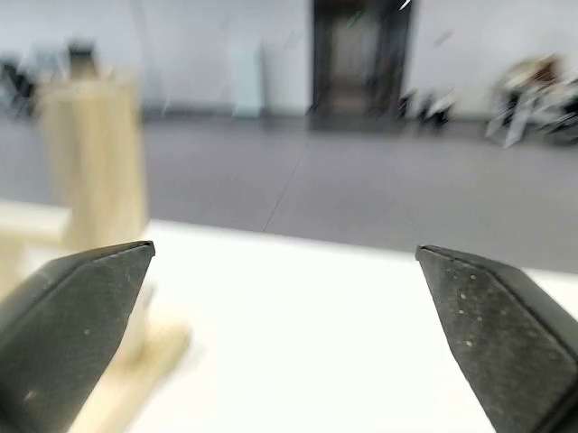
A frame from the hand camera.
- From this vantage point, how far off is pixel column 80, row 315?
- approximately 64 mm
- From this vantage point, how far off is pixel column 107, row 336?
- approximately 74 mm
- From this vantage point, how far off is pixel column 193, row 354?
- approximately 270 mm
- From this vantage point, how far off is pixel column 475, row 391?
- approximately 70 mm
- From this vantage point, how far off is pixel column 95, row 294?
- approximately 69 mm
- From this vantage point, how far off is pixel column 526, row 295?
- approximately 58 mm
